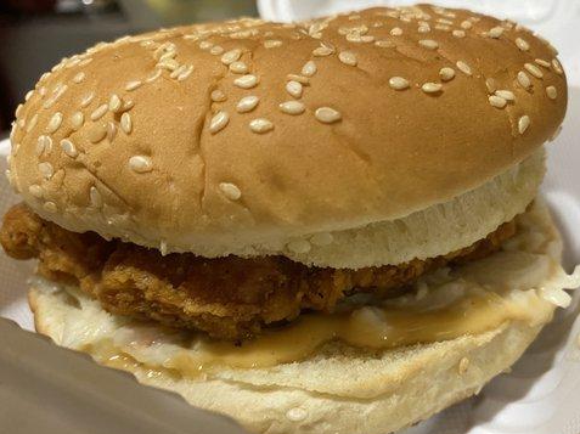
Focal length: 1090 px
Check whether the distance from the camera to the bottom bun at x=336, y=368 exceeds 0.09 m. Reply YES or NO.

YES

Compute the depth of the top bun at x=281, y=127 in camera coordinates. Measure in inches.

7.9

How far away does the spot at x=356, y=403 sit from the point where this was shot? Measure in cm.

21.1

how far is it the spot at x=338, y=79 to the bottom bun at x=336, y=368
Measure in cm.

5.6

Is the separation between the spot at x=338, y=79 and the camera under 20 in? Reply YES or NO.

YES

